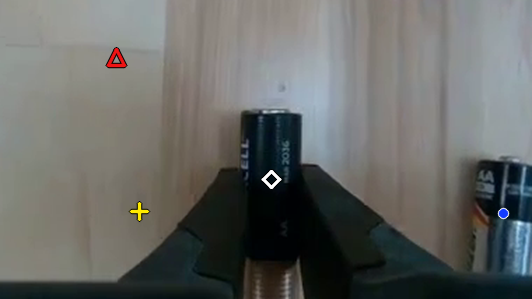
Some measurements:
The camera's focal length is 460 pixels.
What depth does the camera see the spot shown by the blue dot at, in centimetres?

12.0 cm.

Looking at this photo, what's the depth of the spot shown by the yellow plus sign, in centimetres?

11.1 cm.

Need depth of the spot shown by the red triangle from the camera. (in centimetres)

10.8 cm.

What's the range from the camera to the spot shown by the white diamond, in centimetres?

9.4 cm.

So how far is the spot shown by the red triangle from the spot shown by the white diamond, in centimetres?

4.9 cm.

